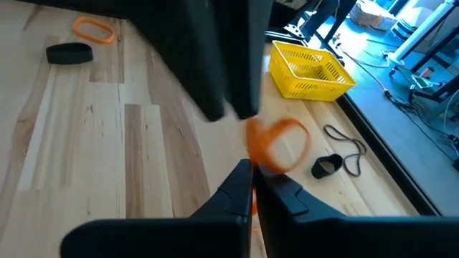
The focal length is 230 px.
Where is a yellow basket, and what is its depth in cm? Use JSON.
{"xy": [305, 72], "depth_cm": 52.0}
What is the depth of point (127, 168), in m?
0.25
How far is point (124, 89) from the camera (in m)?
0.32
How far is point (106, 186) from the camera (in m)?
0.23
